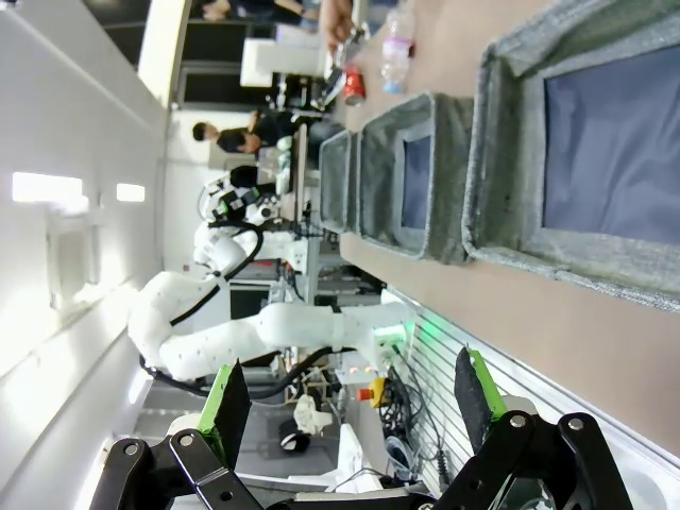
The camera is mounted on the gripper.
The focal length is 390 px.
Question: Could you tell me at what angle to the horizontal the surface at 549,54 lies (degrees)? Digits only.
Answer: 85

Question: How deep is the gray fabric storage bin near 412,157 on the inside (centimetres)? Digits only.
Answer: 7.6

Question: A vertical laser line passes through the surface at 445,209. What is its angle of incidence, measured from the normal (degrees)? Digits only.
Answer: 81

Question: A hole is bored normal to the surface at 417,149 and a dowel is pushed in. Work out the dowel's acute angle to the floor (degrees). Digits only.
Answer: 86

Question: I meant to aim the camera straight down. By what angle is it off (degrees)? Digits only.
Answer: 76

